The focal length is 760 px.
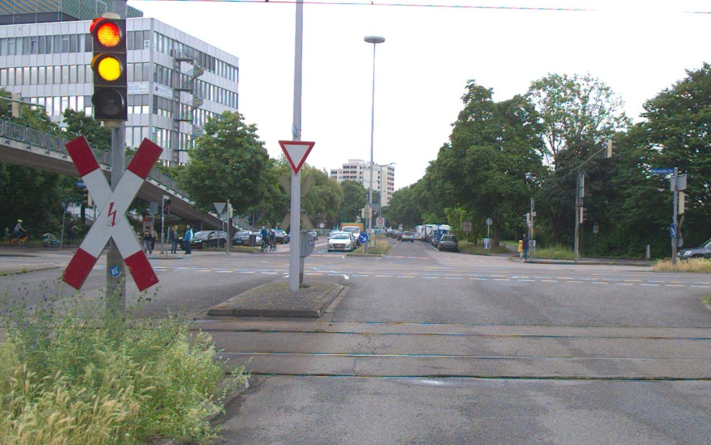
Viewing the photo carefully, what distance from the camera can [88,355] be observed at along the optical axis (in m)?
6.14

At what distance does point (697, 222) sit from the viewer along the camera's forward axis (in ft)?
185

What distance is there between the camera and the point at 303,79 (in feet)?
57.4

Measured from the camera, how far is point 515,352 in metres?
9.89

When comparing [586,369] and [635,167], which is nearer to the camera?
[586,369]

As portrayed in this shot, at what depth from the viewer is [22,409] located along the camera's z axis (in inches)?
186

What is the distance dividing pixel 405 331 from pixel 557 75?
6058cm

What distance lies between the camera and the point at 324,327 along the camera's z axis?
12.3m

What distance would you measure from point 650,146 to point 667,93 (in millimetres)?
3871

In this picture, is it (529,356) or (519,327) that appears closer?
(529,356)

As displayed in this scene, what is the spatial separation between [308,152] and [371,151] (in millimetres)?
35753

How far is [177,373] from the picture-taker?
6.23 meters

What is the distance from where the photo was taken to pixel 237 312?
13687 mm

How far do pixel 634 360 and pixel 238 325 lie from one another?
6157 mm

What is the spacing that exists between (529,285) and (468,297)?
327 centimetres

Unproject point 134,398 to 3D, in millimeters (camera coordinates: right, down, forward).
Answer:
(-1549, 1176, 5440)

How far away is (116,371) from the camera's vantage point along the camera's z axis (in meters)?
5.47

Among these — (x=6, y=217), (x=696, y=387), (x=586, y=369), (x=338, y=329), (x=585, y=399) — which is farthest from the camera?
(x=6, y=217)

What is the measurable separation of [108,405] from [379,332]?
23.7ft

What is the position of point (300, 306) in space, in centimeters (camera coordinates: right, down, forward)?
(-100, 147, 1410)

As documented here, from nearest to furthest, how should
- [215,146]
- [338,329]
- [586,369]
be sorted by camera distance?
1. [586,369]
2. [338,329]
3. [215,146]

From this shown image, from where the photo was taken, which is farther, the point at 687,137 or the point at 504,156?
the point at 504,156

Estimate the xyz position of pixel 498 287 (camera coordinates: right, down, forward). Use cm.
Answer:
(359, 155, 1892)
